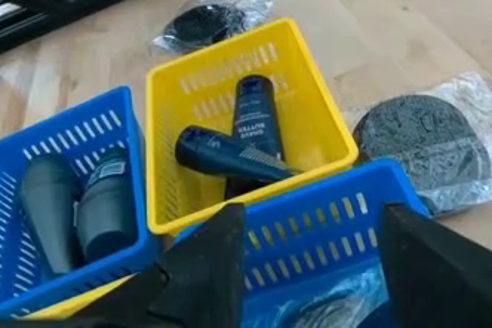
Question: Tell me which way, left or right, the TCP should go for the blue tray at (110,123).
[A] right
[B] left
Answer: B

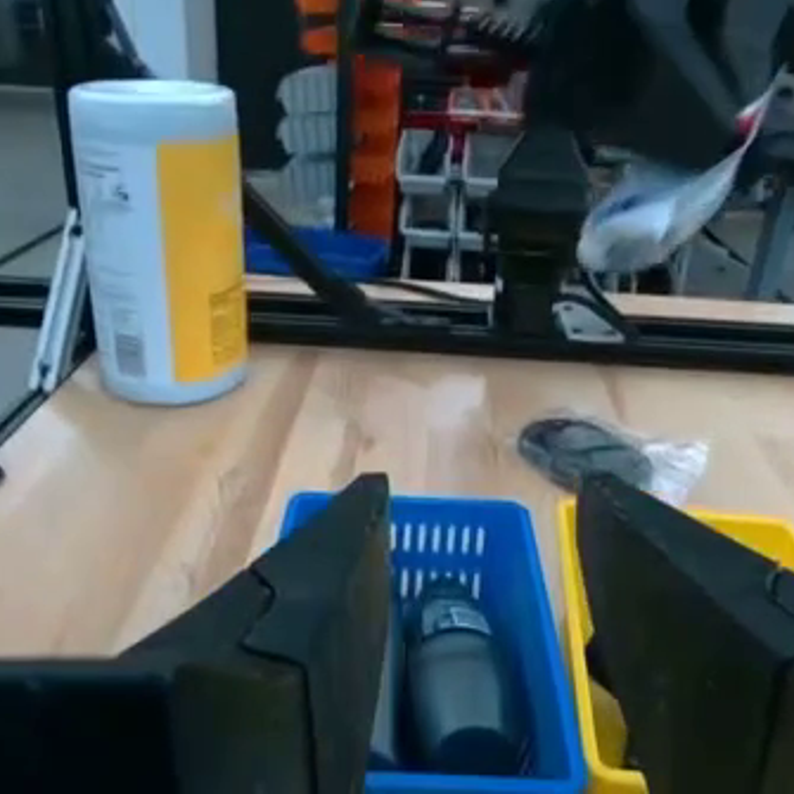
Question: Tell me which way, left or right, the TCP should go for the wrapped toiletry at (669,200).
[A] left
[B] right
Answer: B

